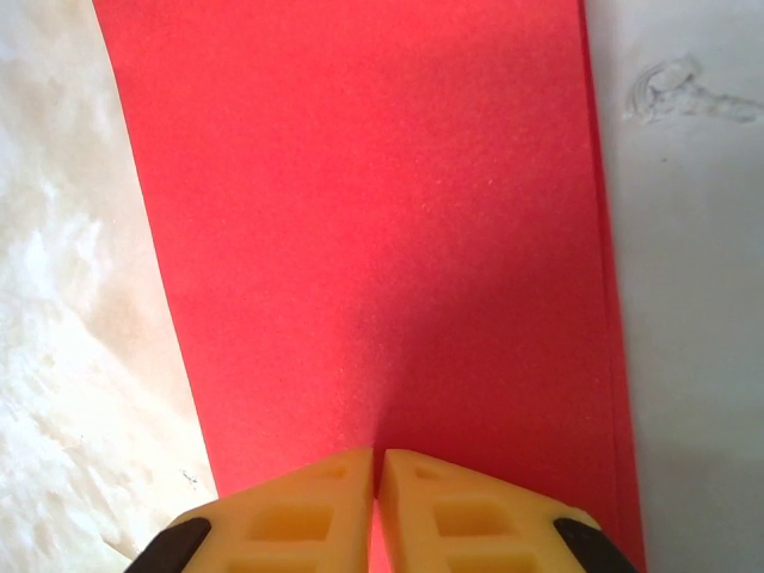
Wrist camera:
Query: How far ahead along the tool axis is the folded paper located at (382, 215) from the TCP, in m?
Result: Something like 0.007 m.
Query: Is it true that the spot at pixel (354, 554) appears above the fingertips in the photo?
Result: No.
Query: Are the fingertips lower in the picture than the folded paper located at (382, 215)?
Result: Yes.
